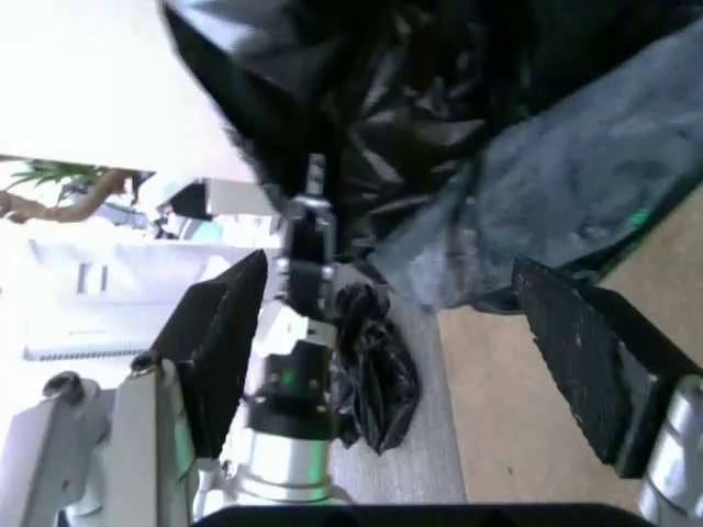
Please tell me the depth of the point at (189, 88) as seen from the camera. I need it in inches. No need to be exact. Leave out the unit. 21
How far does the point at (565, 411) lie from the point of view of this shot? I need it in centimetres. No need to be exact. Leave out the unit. 55
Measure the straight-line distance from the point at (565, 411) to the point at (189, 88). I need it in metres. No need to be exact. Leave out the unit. 0.69
